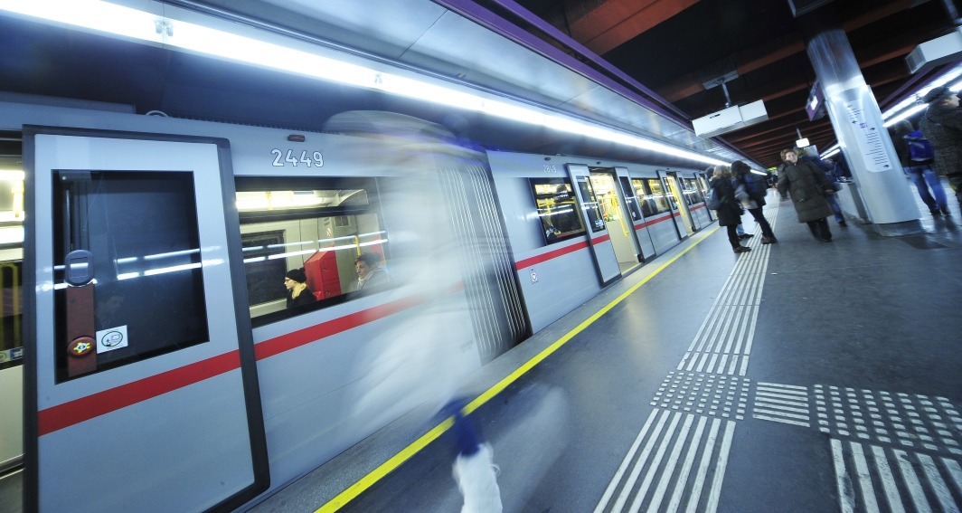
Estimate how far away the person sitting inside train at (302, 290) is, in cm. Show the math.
Edges: (294, 268), (302, 305)
Actual span ≈ 28.0 cm
Apparent span = √((302 − 294)² + (305 − 268)²) = 38 px
Focal length ≈ 300 px
Depth = focal length × actual span / apparent span = 300 × 28.0 / 38 = 221.1 cm
